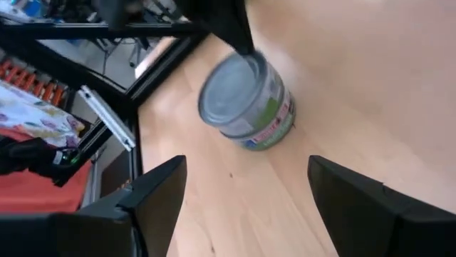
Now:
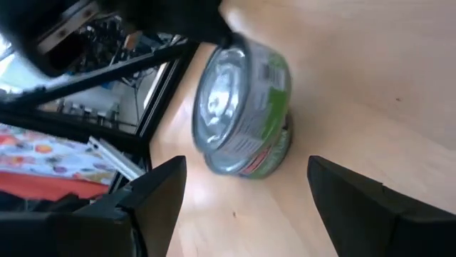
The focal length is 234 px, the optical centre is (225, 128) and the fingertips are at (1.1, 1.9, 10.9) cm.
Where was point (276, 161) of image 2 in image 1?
[280, 137]
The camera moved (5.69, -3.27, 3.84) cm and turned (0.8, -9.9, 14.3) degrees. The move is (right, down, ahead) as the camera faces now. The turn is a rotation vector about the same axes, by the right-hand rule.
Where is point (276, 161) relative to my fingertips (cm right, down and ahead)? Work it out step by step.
Same point in image 1: (280, 137)
Lens distortion: small
Corrected for the turn = (280, 137) rotated by (-0.8, 9.9, -14.3) degrees = (326, 121)
Shift in x = 326 - 276 = 50 px
Pixels from centre = 326 - 225 = 101 px
Depth = (focal length × move right - pixels from centre × move ahead) / shift = (234 × 5.69 - 101 × 3.84) / 50 = (1331.46 - 387.84) / 50 = 943.62 / 50 = 18.9 cm
Right of the camera = (x - centre x) × depth / focal length = (276 - 225) × 18.9 / 234 = 4.1 cm
Down from the camera = (y - centre y) × depth / focal length = (161 - 128) × 18.9 / 234 = 2.7 cm
Offset = (right, down, depth) - fingertips = (4.1, 2.7, 18.9) - (1.1, 1.9, 10.9) = (3.0, 0.8, 8.0) cm
Between the fingers? no
